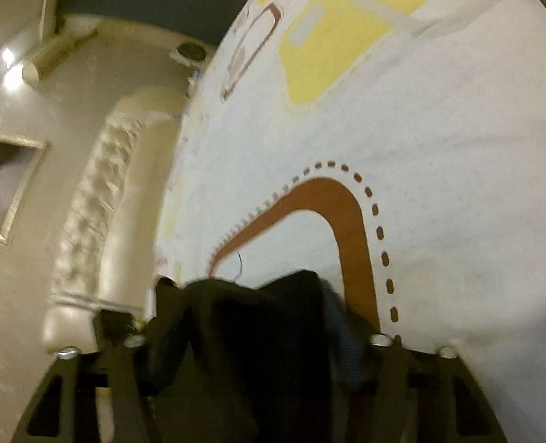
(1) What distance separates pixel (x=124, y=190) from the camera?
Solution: 1117mm
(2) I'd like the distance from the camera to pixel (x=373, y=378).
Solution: 62mm
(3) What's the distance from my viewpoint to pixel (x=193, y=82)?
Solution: 1533mm
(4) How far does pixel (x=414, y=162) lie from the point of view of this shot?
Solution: 92mm
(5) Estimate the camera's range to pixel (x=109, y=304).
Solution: 849mm
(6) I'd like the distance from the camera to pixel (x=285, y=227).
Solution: 168mm
